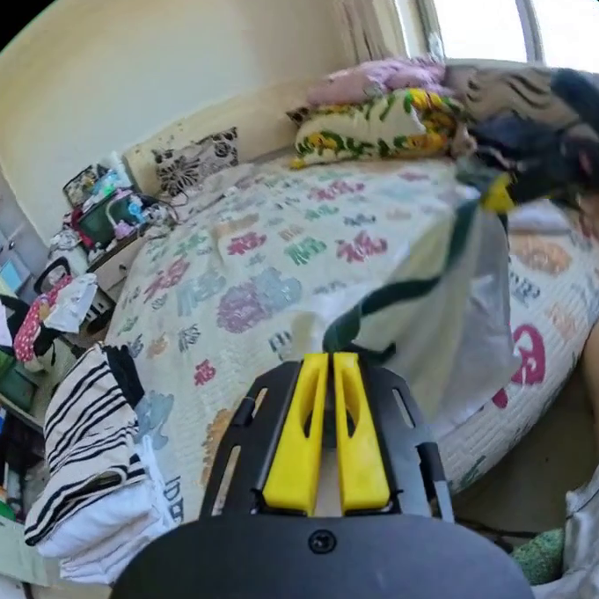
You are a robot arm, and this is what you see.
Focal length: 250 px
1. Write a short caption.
A yellow-fingered gripper at work in a cluttered bedroom.
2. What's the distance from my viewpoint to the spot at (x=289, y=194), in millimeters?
1287mm, roughly.
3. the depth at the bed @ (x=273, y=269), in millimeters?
768mm or so.
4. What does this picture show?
A black and yellow gripper holds a dark green strap on a pale cloth item in front of a bed with a colorful patterned cover, with pillows on the bed and folded clothes nearby.
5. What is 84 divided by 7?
12
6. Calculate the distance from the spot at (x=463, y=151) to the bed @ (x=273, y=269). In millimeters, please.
roughly 1383mm
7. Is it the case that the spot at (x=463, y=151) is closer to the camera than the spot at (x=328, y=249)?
No
